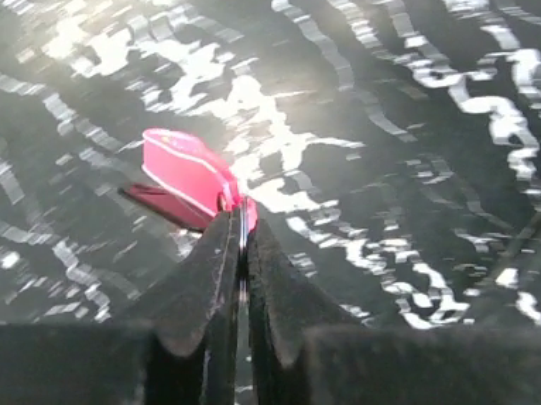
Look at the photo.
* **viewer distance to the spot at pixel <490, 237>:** 16.7 inches
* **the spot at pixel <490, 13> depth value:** 14.8 inches
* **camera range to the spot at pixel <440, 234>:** 16.2 inches
